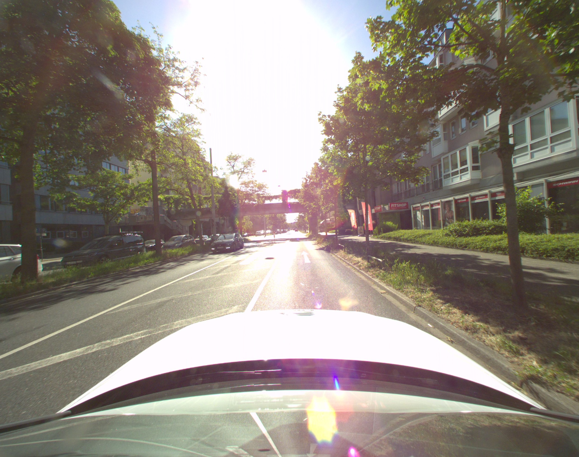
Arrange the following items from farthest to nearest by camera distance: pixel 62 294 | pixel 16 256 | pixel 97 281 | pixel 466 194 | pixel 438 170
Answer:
pixel 438 170
pixel 466 194
pixel 16 256
pixel 97 281
pixel 62 294

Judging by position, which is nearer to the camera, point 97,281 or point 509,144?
point 509,144

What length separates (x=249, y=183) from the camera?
3365cm

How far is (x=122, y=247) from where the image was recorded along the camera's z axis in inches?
524

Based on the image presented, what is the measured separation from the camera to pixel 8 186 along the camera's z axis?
2293 cm

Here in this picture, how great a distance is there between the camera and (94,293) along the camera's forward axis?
6.31m

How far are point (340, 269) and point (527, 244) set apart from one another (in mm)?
5759

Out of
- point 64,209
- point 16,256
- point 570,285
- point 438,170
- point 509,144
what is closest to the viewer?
point 509,144

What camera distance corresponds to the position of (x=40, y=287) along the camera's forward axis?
6.89 meters

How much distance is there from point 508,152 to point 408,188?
948 inches

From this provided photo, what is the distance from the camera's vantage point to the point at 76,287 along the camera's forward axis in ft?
24.2

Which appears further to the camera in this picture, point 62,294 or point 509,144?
point 62,294

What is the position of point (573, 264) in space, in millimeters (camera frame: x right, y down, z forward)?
(6918, 905, 5345)

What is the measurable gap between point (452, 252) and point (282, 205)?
31.7 meters

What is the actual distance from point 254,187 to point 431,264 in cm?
2950

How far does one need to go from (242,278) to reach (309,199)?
51.1 feet

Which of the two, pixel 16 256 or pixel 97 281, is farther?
pixel 16 256

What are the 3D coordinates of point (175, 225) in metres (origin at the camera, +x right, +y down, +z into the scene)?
(-18.90, -0.34, 34.72)

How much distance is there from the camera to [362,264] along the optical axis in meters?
7.74

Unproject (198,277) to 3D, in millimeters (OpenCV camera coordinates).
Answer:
(-3224, 1693, 7336)

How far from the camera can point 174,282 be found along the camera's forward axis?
22.3ft

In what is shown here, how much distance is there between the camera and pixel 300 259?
10.7 meters

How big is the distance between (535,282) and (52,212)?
1832 inches
